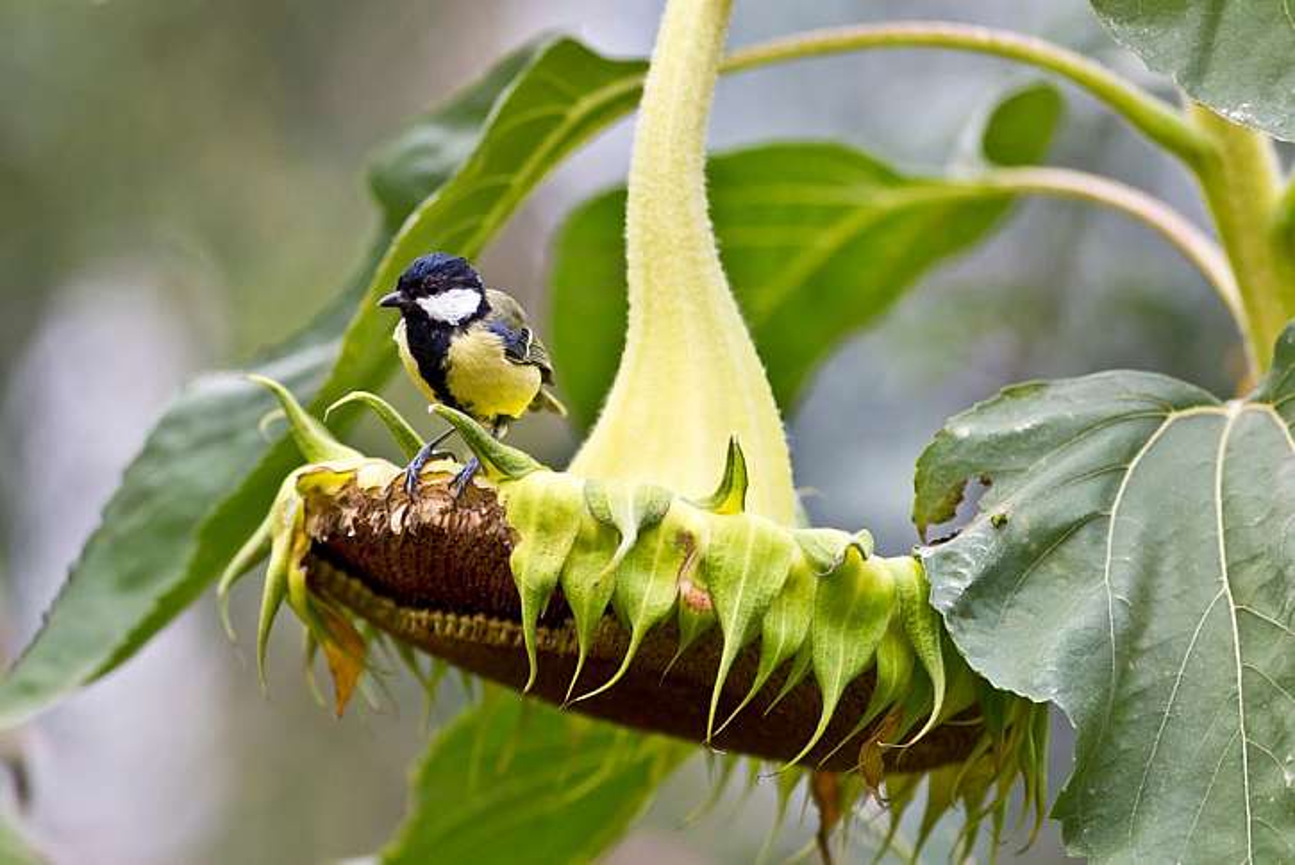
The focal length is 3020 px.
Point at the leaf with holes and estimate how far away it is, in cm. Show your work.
Position in the image: (1135, 597)
Edge pixels: (1065, 383), (1220, 860)
Apparent span = √((1220 - 1065)² + (860 - 383)²) = 502 px
True span ≈ 14.3 cm
Distance = focal length × true span / apparent span = 3020 × 14.3 / 502 = 86.0 cm
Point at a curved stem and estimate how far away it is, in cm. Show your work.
Position in the image: (1001, 47)
Edge pixels: (736, 50), (1211, 143)
Apparent span = √((1211 - 736)² + (143 - 50)²) = 484 px
True span ≈ 16.7 cm
Distance = focal length × true span / apparent span = 3020 × 16.7 / 484 = 104.2 cm
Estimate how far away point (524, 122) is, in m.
1.07
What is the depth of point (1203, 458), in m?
0.91
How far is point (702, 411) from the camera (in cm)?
91.6
